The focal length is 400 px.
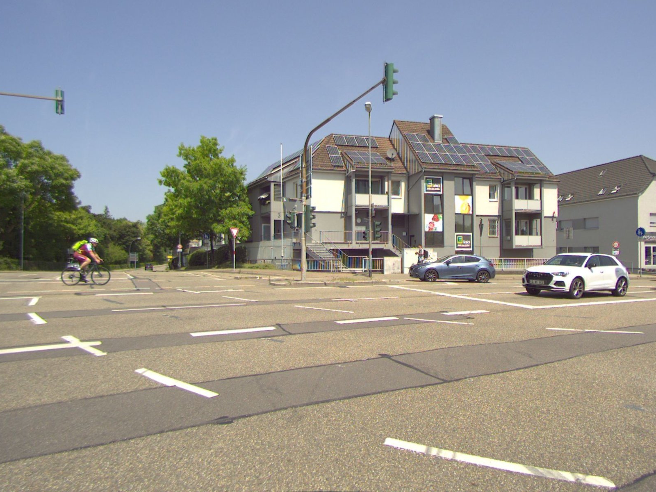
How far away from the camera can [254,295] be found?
39.5 feet

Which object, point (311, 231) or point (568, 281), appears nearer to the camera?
point (568, 281)

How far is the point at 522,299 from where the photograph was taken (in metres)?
12.7

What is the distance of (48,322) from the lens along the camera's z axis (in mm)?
7375

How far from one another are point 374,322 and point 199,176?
30.8 meters

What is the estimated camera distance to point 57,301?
994 cm

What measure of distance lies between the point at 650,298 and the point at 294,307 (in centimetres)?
1206

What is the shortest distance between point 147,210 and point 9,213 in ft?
51.0

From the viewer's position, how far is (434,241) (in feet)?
116

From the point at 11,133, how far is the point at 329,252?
139 ft

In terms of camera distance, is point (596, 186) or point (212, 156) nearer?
point (212, 156)

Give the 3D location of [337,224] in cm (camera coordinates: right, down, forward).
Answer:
(78, -166, 3301)

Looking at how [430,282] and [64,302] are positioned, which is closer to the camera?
[64,302]

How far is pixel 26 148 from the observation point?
4695cm

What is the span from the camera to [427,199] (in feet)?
116

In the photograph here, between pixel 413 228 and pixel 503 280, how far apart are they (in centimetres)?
1358

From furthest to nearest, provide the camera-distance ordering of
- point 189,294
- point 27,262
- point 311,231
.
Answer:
1. point 27,262
2. point 311,231
3. point 189,294

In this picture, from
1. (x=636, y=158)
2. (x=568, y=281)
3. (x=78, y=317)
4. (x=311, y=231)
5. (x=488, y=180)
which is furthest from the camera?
(x=636, y=158)

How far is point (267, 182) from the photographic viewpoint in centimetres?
3891

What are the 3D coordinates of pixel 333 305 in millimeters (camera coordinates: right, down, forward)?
(141, 1460, 10298)

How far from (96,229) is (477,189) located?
6973 cm

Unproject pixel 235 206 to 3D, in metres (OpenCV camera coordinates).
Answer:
(-7.73, -3.21, 33.88)

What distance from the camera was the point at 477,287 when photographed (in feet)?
53.5
